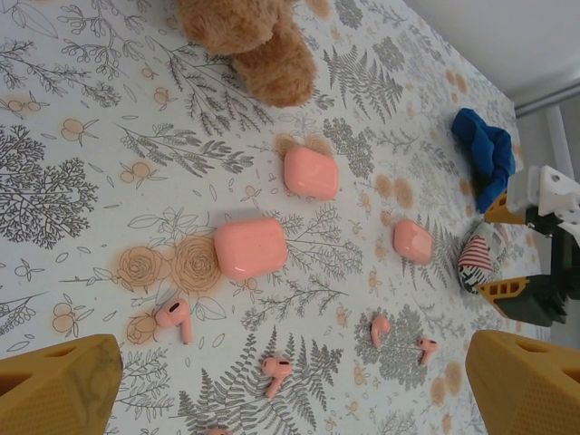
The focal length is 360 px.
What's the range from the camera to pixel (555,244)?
The camera is 32.4 centimeters from pixel (555,244).
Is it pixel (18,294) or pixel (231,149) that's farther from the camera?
Pixel (231,149) is the more distant one.
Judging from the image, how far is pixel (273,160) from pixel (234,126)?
Roughly 4.6 centimeters in a straight line.
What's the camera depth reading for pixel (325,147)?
Somewhere near 37.5 centimeters.
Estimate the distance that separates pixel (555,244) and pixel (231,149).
Straight line: 30.5 centimeters.
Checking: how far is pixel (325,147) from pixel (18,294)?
Roughly 28.6 centimeters.
